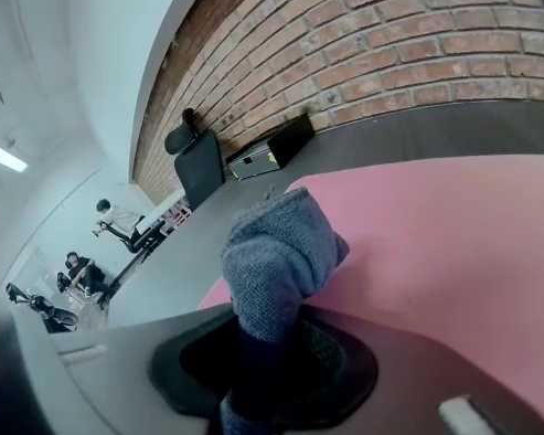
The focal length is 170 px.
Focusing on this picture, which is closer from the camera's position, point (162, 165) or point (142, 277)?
point (142, 277)

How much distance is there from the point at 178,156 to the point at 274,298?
1164mm

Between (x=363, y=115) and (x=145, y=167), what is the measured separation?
257.3 cm

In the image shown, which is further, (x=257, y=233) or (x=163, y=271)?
(x=163, y=271)

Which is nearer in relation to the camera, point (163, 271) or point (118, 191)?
point (163, 271)

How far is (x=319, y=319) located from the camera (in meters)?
0.075

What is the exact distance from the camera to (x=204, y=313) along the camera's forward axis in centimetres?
7.8

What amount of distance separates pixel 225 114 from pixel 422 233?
0.838 meters

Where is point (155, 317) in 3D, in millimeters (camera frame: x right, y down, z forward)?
(-184, 158, 207)

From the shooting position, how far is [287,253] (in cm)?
8.6

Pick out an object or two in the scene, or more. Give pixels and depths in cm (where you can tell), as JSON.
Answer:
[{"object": "person", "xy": [81, 269]}, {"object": "cloth", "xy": [278, 254], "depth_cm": 8.5}]

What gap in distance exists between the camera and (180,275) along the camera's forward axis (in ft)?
0.872

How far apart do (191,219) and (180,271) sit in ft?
0.836

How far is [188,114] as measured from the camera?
0.700m

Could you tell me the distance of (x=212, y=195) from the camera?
57.5 cm

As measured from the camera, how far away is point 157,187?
7.358 feet

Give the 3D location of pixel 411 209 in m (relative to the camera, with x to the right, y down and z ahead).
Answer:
(0.140, -0.008, 0.141)

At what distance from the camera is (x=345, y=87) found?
0.396 metres
